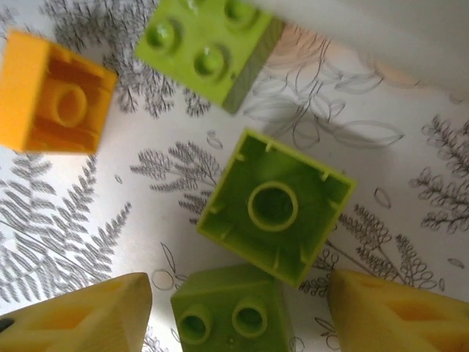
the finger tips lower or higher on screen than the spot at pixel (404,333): higher
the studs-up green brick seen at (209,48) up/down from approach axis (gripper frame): 0.070 meters up
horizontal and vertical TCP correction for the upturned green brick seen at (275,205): 0.010 meters right, then 0.029 meters up
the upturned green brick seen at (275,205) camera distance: 0.082 meters
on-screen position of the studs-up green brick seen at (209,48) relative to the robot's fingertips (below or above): above
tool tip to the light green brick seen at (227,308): 0.013 meters
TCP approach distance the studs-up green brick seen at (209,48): 0.016 meters
